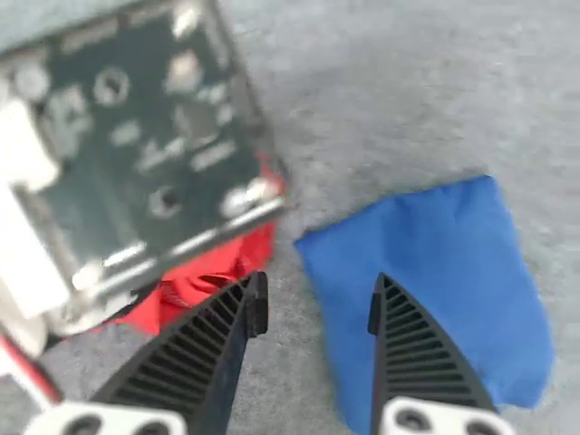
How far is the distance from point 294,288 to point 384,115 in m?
0.134

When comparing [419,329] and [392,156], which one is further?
[392,156]

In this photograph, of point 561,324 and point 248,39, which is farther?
point 561,324

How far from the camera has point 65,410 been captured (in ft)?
0.230

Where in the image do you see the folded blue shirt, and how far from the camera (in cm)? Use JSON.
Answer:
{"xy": [435, 263], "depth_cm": 26.1}

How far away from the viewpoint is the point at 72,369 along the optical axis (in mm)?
241

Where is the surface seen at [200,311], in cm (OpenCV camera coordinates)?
(-2.6, 2.5, 10.9)

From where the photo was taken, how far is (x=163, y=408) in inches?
3.07

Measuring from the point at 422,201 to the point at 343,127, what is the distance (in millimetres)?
73

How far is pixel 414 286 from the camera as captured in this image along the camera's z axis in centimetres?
26.0

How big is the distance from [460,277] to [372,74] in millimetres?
148

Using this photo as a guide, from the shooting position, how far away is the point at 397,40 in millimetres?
286

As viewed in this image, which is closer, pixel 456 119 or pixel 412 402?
pixel 412 402

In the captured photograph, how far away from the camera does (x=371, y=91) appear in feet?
0.923

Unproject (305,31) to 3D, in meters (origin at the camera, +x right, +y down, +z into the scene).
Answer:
(0.005, -0.124, 0.273)

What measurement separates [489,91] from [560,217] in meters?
0.110

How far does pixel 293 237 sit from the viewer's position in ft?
0.884

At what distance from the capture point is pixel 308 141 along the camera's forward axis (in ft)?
0.892
